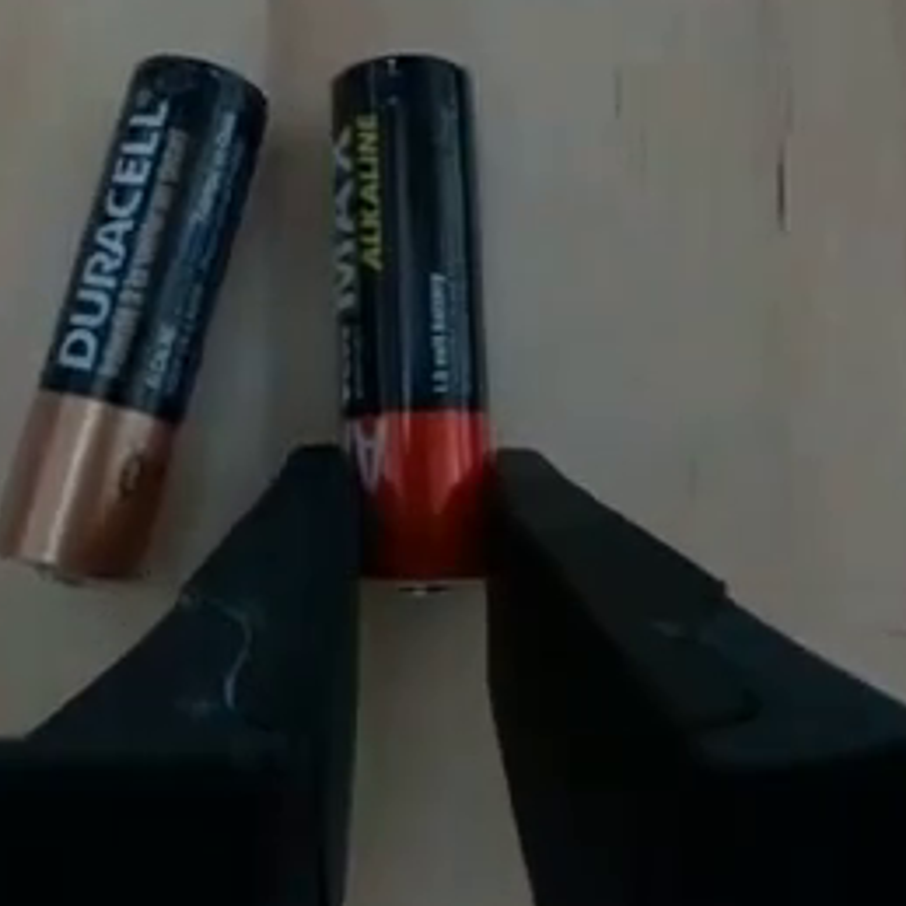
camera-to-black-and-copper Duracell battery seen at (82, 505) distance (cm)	9.9
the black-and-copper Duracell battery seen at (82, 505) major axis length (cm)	4.8
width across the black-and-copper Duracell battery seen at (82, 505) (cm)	1.3
